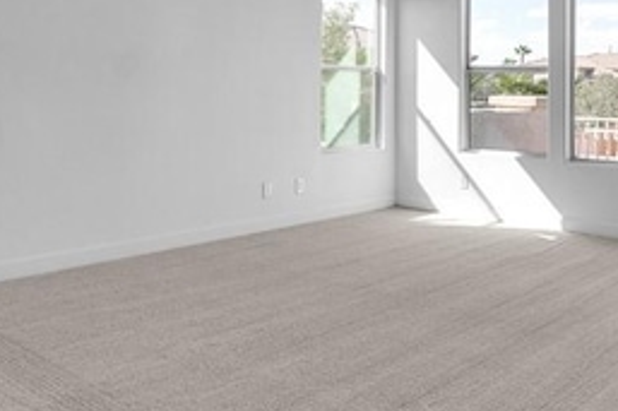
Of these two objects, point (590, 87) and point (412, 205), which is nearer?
point (590, 87)

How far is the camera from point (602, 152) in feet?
19.3

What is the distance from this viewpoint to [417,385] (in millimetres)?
3002

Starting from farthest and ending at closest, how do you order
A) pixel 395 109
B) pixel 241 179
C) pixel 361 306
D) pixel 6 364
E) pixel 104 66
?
pixel 395 109, pixel 241 179, pixel 104 66, pixel 361 306, pixel 6 364

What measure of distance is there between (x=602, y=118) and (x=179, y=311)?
381cm

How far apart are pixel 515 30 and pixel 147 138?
3349mm

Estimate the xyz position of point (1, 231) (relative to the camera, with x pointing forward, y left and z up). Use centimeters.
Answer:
(471, 183, -13)

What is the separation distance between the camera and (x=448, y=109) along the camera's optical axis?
680 centimetres

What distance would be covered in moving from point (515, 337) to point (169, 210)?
9.61 feet

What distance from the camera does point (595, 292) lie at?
4.21m

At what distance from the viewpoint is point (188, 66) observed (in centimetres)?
553

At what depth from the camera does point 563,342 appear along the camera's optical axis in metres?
3.40

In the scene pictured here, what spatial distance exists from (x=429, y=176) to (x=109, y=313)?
3778 millimetres

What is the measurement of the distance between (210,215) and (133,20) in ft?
5.20

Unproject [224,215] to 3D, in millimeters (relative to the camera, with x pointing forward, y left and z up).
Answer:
(5905, 634, -49)

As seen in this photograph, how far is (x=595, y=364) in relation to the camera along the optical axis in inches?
123

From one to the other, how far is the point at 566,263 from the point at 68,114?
3459 millimetres

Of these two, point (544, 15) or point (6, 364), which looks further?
point (544, 15)

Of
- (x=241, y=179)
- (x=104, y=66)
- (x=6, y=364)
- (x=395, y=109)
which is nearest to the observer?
(x=6, y=364)

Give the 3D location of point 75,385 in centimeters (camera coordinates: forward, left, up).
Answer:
(312, 90, -69)

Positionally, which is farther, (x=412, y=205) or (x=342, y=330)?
(x=412, y=205)

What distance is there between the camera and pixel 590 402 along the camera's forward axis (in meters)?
2.76

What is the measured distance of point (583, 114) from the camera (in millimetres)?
5963
